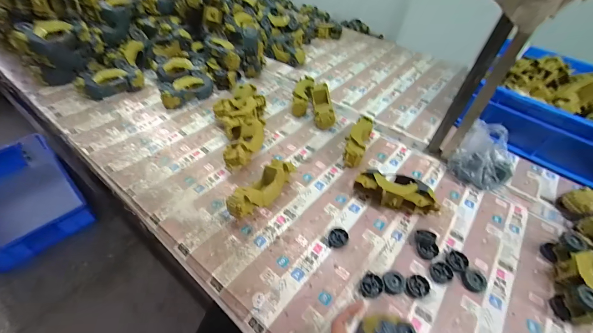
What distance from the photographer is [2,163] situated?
4.559 feet

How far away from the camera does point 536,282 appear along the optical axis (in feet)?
1.554

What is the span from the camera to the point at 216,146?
69.7cm

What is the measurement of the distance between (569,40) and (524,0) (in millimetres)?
780

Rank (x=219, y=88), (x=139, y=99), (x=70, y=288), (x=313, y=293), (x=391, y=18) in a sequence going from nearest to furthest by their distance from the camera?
(x=313, y=293) → (x=139, y=99) → (x=219, y=88) → (x=70, y=288) → (x=391, y=18)

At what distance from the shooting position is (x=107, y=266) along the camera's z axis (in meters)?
1.128

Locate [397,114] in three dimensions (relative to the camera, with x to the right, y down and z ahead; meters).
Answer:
(0.304, -0.156, 0.818)

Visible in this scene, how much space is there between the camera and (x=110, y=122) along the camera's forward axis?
2.395 feet

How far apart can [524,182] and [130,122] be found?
3.324ft

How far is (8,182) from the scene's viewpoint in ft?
4.534

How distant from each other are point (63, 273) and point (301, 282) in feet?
3.846

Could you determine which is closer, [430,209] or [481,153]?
[430,209]

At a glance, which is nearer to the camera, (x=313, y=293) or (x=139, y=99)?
(x=313, y=293)

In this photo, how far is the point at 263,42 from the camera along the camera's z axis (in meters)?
1.042

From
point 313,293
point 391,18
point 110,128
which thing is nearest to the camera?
point 313,293

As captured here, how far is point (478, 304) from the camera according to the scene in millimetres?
461

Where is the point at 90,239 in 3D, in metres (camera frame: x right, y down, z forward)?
(-0.868, 0.311, 1.152)

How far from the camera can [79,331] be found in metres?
1.009

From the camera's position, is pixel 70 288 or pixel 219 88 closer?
pixel 219 88

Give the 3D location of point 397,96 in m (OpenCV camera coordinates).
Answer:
(0.328, -0.229, 0.887)

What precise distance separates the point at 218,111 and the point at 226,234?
1.163 ft

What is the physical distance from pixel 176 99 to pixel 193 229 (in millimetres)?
425

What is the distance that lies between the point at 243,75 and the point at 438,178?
0.686 metres
